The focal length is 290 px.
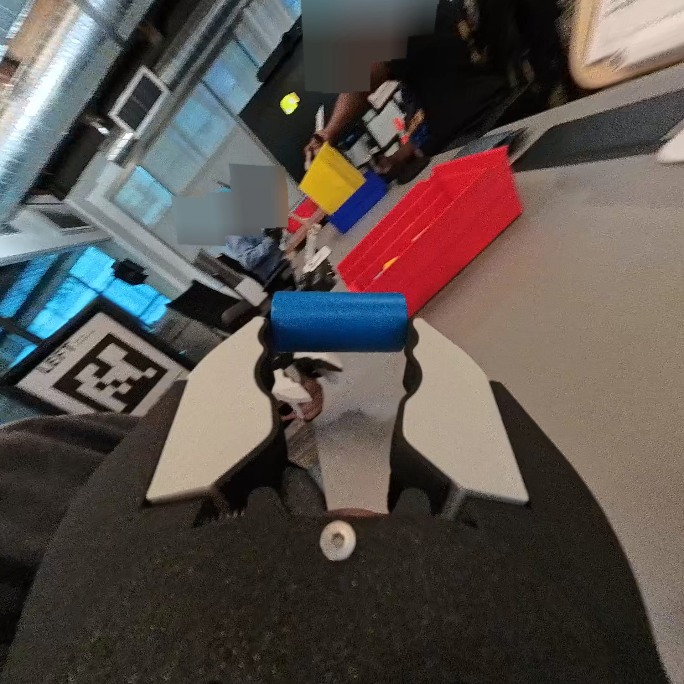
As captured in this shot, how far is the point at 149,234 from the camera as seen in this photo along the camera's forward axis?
4.536 meters

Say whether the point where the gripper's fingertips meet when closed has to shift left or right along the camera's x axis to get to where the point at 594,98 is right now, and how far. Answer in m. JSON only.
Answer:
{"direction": "right", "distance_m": 0.452}

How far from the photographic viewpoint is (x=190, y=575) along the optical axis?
0.045 metres

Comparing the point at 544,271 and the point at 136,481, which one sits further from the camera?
the point at 544,271

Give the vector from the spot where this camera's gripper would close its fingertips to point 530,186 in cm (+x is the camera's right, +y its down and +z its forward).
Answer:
(31.8, -25.3, 34.1)

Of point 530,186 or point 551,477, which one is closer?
point 551,477

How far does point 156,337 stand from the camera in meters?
0.709

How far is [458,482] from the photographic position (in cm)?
6.2

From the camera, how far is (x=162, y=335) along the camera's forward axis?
463.0 centimetres

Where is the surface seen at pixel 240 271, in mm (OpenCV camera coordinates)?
(-799, -552, 2261)

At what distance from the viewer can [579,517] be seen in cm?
5.6

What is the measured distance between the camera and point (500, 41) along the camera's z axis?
1070 millimetres

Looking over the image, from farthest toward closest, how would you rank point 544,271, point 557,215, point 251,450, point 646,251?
1. point 557,215
2. point 544,271
3. point 646,251
4. point 251,450

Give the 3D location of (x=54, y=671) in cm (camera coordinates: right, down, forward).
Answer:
(-3.9, 4.4, 3.9)

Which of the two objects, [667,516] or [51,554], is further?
[667,516]

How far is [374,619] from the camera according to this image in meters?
0.041

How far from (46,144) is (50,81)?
1.973 ft

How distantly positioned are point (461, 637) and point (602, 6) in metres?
0.504

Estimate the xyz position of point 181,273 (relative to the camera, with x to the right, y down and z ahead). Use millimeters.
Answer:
(-2682, -1149, 4806)

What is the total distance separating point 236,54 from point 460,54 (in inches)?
173.14

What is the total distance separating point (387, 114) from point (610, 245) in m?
4.180

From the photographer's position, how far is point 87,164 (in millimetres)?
3976

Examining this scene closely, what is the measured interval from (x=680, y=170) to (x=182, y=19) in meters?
5.110

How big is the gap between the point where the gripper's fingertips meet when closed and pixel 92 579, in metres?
0.115

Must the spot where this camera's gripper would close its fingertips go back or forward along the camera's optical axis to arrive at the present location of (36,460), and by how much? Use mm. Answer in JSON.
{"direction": "forward", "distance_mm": 181}

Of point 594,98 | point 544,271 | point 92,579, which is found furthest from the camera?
point 594,98

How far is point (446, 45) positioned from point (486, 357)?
1.315m
